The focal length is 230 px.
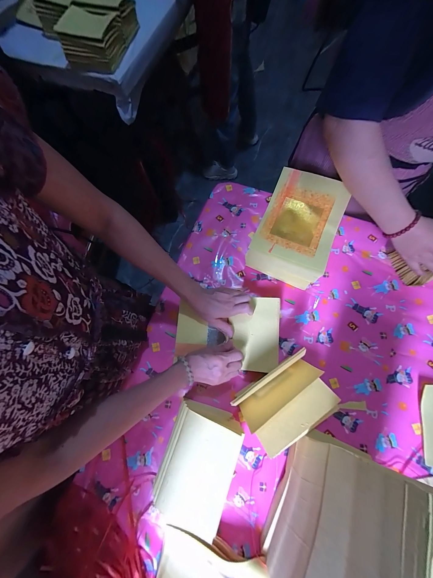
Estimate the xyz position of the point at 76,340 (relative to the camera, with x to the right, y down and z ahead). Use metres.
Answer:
(-0.168, 0.062, 0.278)

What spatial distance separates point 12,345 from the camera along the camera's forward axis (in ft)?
0.68

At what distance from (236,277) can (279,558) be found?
52.8 cm

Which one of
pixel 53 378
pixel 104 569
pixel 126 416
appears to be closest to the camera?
pixel 53 378

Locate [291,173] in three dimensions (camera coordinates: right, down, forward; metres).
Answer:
(0.174, -0.265, 0.533)

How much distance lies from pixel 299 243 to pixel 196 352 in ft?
1.04

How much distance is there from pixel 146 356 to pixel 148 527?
0.33 meters

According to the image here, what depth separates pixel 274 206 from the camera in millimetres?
536

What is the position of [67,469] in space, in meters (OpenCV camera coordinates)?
(-0.184, 0.221, 0.285)

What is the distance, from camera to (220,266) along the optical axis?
0.63 metres

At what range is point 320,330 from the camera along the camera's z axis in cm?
56.4

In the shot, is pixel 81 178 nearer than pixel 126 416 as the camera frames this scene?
Yes

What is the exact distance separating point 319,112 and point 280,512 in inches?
35.16

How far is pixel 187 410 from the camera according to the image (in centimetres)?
44.9

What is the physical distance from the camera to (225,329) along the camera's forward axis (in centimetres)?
51.8

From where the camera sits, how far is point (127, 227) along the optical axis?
0.38 metres

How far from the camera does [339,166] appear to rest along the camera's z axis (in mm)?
436

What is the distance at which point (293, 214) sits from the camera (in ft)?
1.71

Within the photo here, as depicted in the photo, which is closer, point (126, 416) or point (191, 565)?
point (126, 416)

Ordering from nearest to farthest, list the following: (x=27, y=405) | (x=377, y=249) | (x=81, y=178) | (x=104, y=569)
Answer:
(x=27, y=405)
(x=81, y=178)
(x=104, y=569)
(x=377, y=249)

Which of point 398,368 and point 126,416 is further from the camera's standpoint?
point 398,368

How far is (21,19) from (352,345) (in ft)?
5.08

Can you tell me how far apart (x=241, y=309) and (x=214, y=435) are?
0.24 m
